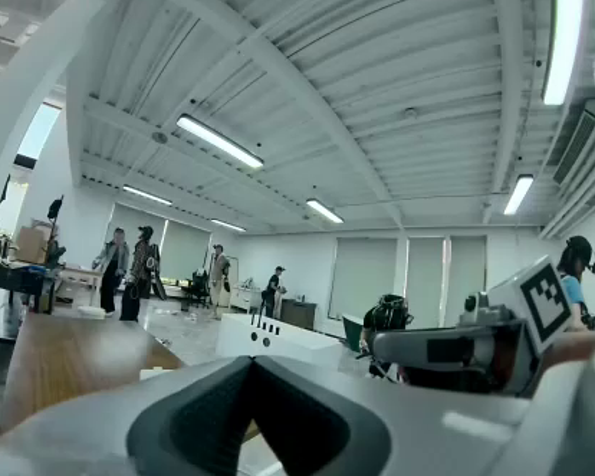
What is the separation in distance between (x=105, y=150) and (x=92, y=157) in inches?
17.87

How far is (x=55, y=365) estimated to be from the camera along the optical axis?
0.32 metres

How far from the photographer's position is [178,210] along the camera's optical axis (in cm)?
439.3

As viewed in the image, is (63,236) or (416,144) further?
(63,236)

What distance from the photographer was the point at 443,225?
4315mm

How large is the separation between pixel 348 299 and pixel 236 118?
4309mm

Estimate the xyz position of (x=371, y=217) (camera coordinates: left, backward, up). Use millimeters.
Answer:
(-1677, -4973, 453)

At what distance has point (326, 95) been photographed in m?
1.95

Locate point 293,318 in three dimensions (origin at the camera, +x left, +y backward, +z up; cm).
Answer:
(4.1, -496.7, -188.9)

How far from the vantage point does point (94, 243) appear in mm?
3860

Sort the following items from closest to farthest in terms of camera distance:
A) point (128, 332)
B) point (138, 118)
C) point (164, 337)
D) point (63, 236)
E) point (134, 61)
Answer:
point (128, 332) < point (134, 61) < point (138, 118) < point (164, 337) < point (63, 236)

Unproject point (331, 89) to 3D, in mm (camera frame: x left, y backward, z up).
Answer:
(-370, -1868, 1381)

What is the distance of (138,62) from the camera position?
4.549ft

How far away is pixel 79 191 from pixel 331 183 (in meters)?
5.84

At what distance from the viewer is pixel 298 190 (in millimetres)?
4100

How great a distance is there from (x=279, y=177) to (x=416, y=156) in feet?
6.84

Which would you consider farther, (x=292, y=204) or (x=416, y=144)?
(x=292, y=204)

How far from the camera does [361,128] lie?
92.96 inches

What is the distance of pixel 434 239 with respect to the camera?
445.7 centimetres

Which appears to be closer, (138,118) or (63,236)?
(138,118)

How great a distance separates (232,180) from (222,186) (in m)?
0.90

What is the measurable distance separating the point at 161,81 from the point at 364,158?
253.0 cm

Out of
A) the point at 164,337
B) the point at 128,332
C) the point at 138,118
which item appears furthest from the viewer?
the point at 164,337
